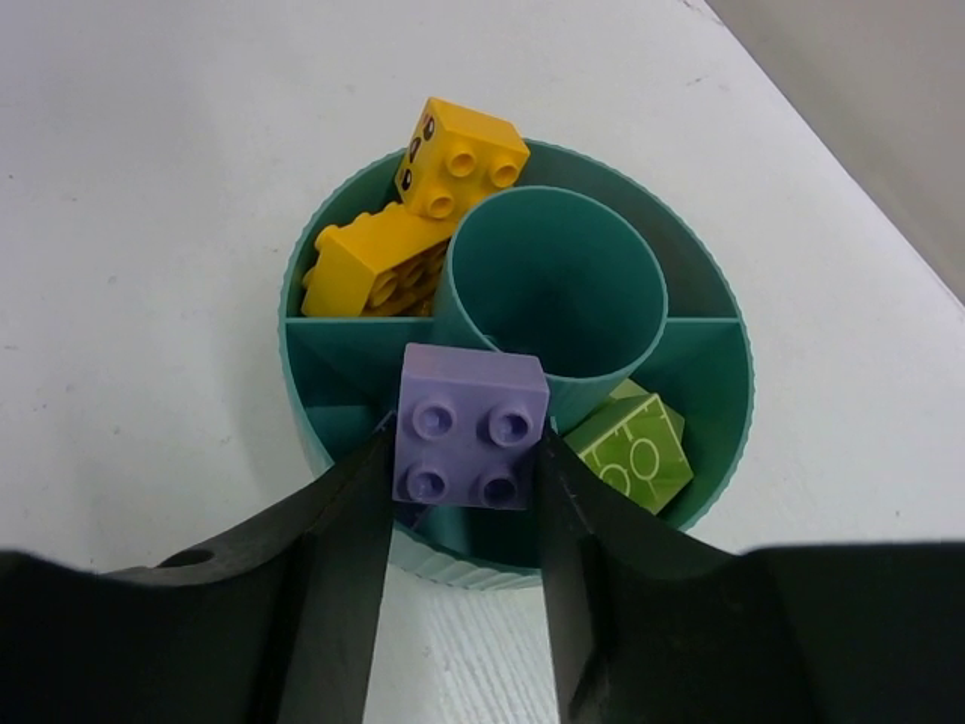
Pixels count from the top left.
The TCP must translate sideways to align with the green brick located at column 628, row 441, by five centimetres right.
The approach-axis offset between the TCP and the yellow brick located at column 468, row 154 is eight centimetres.
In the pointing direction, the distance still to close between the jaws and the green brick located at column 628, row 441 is two centimetres.
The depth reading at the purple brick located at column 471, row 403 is thirteen centimetres.
